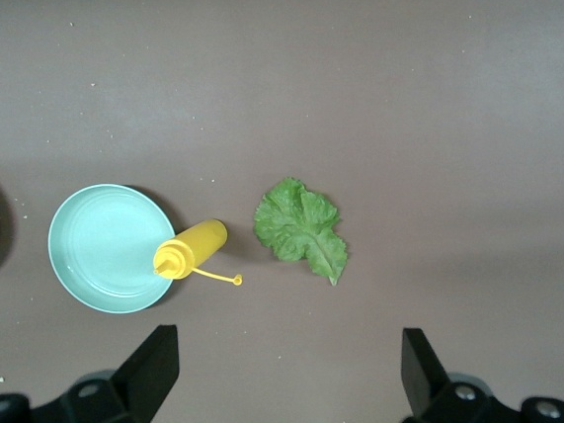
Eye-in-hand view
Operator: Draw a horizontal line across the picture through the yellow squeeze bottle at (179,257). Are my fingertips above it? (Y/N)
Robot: N
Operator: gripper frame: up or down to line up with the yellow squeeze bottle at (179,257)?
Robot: Down
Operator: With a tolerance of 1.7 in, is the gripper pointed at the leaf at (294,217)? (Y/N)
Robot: Y
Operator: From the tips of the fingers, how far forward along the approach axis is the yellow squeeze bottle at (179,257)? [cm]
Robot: 26.3 cm
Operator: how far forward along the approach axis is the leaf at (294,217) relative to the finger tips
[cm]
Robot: 39.3 cm
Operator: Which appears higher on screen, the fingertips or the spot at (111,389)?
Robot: The fingertips
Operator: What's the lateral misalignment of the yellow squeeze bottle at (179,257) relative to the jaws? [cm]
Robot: Left: 14.3 cm
